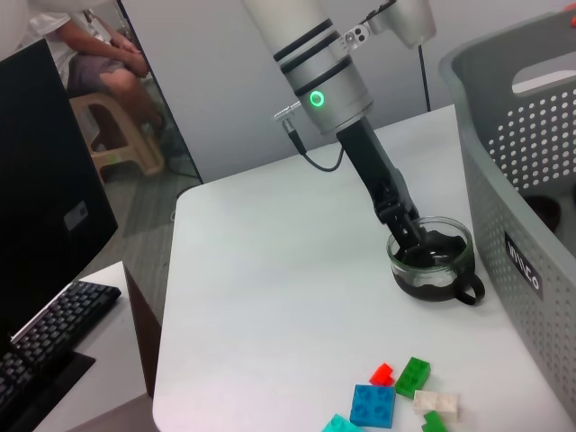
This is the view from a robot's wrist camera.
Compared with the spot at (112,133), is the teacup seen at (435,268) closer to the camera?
Yes
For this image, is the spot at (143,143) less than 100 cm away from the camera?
No
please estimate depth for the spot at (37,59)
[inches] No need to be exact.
Maybe 31 in.
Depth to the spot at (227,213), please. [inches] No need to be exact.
It's 28 in away.
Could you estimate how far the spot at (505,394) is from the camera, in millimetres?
The camera is 407 mm from the spot at (505,394).
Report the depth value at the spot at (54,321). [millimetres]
Close to 918 mm.
